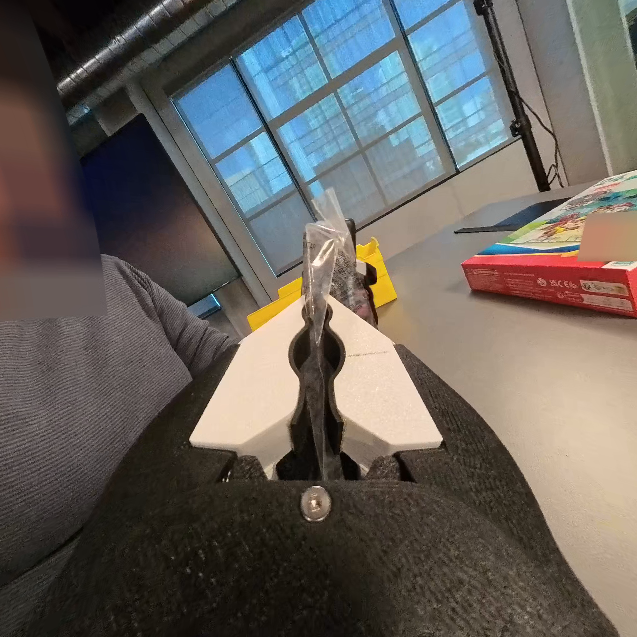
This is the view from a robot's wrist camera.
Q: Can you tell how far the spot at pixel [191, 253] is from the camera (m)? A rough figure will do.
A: 1.57 meters.
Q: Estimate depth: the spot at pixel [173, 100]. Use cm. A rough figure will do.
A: 270 centimeters.
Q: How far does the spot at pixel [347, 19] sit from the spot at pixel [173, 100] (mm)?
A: 1869 millimeters.
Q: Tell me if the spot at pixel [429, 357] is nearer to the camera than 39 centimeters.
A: Yep.
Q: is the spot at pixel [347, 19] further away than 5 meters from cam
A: Nope.
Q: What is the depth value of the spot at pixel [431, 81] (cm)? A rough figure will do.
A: 265 centimeters.
